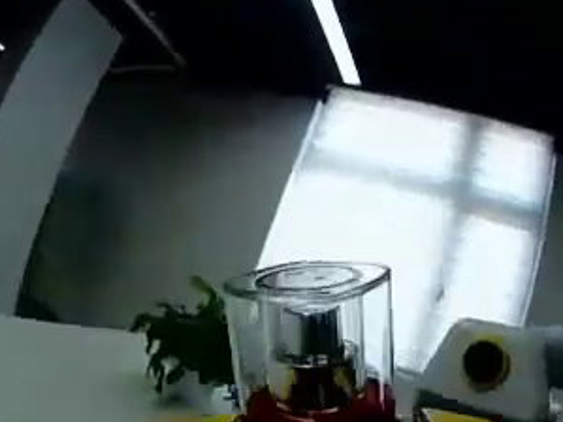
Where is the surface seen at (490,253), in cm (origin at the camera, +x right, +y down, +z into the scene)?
(129.4, 25.5, 222.3)

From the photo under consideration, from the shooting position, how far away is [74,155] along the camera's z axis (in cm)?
370.2

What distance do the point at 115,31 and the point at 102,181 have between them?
1357 mm

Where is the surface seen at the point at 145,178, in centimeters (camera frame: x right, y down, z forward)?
(-116.2, -28.7, 326.2)

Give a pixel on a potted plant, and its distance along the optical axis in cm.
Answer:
[187,341], 101.9 cm

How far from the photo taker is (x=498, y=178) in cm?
234.2

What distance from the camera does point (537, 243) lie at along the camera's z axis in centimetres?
210.2

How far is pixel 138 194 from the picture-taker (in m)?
3.233

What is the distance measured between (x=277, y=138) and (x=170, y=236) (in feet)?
3.635

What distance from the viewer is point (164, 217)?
3.073 metres

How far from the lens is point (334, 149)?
2.835 m

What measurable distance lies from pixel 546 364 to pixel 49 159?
127.64 inches

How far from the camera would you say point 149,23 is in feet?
9.208

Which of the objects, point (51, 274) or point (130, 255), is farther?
point (51, 274)

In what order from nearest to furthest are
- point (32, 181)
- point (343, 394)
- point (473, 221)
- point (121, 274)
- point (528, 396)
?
1. point (343, 394)
2. point (528, 396)
3. point (473, 221)
4. point (32, 181)
5. point (121, 274)

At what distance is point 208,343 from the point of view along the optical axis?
1.016m

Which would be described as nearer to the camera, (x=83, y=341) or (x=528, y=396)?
(x=528, y=396)

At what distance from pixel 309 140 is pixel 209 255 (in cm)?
111.2
